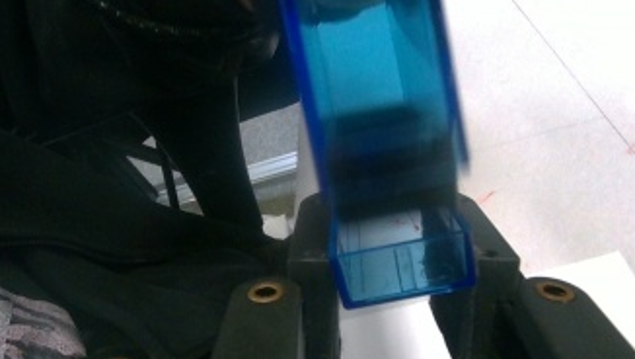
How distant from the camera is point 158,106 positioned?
1.284 ft

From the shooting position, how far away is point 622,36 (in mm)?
282

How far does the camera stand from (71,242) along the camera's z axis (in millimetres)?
312

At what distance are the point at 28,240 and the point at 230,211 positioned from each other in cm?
20.9

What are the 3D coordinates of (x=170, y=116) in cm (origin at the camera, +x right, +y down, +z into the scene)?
(-13.3, -5.7, 40.0)

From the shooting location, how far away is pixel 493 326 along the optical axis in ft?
0.242

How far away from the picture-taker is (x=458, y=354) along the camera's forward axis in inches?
3.11

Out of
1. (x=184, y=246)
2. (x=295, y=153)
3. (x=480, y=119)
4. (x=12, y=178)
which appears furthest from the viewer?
(x=295, y=153)

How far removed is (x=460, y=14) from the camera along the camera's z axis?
0.372 metres

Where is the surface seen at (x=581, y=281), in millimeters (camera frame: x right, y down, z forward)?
(118, 46, 179)

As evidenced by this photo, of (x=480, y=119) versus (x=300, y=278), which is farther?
(x=480, y=119)

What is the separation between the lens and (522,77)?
0.949ft

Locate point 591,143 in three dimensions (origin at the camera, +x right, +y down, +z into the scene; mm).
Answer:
(155, -21, 230)

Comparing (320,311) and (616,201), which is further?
(616,201)

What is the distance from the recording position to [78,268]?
0.298 metres

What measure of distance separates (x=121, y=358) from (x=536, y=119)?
26.4 centimetres

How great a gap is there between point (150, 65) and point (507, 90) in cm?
25.1

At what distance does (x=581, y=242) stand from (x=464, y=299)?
0.153 metres

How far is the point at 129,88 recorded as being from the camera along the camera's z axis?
0.340 meters

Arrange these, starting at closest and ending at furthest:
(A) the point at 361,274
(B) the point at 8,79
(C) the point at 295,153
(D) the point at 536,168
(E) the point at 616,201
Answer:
1. (A) the point at 361,274
2. (E) the point at 616,201
3. (D) the point at 536,168
4. (B) the point at 8,79
5. (C) the point at 295,153

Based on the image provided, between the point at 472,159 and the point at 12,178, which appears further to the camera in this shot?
the point at 12,178

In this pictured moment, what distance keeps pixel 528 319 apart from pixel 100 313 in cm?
25.7

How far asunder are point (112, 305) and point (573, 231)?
262 mm
